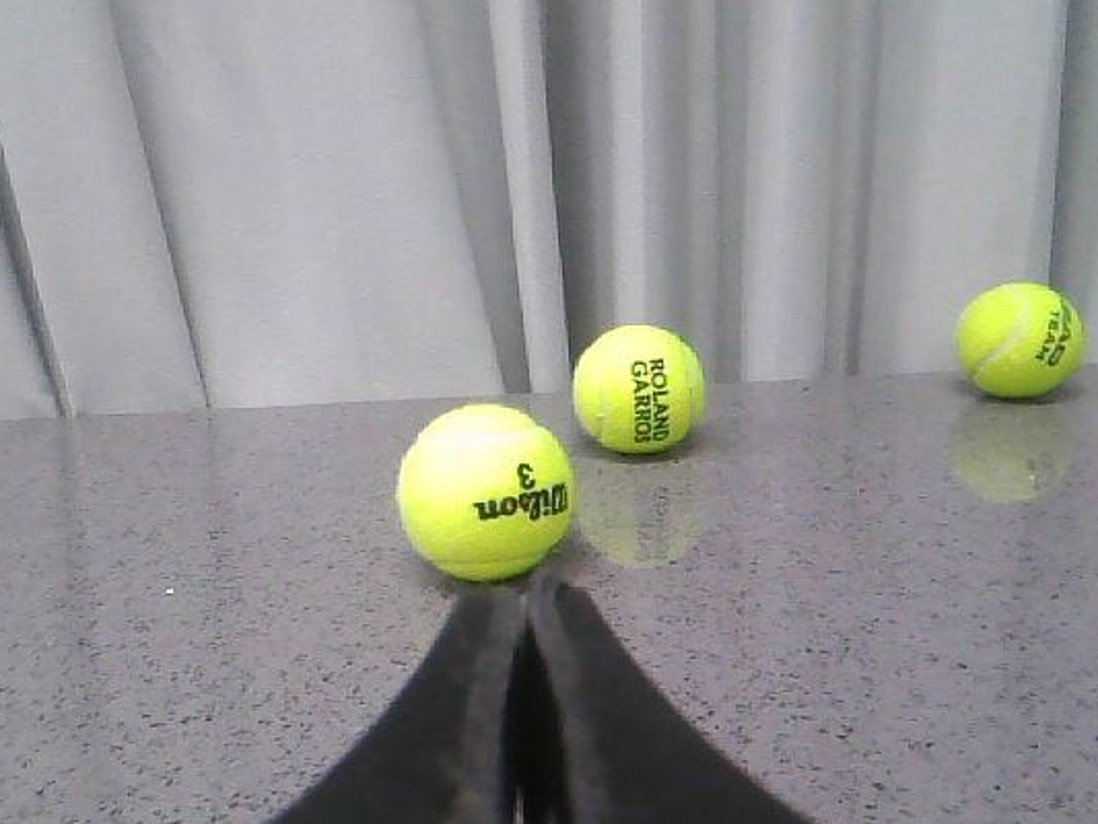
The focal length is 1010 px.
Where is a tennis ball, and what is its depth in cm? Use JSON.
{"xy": [485, 489], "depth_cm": 36.6}
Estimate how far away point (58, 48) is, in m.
0.602
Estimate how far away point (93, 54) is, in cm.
60.6
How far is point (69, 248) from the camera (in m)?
0.645
